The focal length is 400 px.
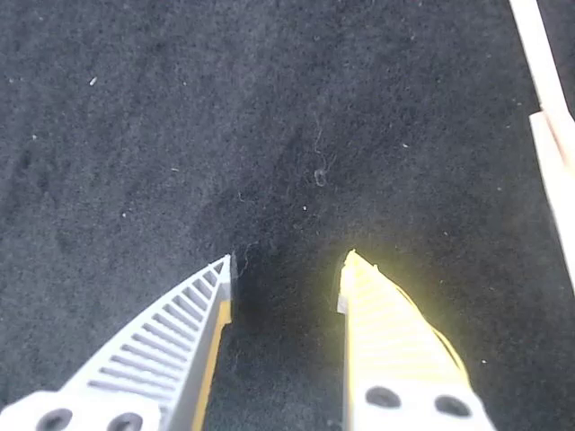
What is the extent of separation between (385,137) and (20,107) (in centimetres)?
13.2

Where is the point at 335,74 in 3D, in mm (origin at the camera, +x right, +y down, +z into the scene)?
(16, -48, 138)

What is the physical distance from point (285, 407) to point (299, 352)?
1.9 centimetres

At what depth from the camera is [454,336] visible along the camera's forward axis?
0.435 feet

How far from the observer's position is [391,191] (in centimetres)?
13.5

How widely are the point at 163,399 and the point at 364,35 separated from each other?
0.403 feet

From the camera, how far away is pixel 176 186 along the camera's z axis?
142 millimetres

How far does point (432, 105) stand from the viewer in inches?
5.29

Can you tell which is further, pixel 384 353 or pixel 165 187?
pixel 165 187

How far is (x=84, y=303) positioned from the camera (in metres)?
0.144

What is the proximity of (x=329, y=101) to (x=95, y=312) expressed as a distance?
11.0 cm

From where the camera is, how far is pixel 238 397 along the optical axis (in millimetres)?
139

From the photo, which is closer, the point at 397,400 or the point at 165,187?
the point at 397,400

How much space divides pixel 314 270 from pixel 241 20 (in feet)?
0.296

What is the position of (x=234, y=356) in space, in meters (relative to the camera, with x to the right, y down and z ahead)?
(-0.018, 0.048, 0.139)

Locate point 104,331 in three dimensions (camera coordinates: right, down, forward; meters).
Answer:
(-0.064, 0.041, 0.143)

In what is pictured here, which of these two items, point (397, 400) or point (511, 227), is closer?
point (397, 400)

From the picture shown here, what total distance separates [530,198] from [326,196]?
65mm

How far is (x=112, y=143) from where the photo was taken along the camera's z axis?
14.5cm

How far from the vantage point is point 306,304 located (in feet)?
0.450

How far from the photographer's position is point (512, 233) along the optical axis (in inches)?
5.18
